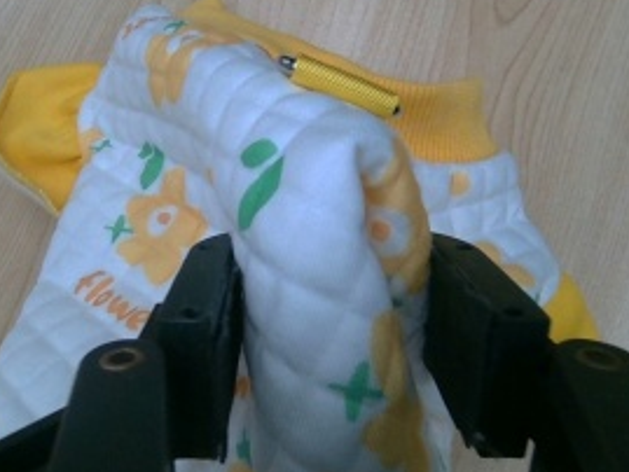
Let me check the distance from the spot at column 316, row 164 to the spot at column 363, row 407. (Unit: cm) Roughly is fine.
4
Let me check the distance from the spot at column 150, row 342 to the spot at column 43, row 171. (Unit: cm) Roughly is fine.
13
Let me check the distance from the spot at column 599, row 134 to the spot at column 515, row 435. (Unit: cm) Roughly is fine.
14
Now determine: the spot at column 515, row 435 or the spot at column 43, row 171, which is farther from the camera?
spot at column 43, row 171
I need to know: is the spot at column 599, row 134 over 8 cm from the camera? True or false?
true
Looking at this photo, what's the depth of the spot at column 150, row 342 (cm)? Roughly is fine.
7
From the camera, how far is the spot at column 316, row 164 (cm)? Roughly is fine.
8
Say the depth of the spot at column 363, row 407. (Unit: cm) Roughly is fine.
8
